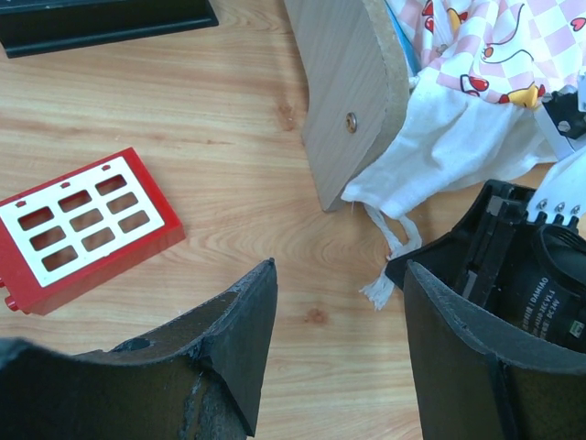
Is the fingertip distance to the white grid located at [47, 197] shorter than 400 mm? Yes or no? yes
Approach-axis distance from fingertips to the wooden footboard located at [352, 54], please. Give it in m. 0.133 m
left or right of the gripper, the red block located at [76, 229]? left
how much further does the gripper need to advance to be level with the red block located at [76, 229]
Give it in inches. 2.5 in
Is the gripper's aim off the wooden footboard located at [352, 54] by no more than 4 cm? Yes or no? yes
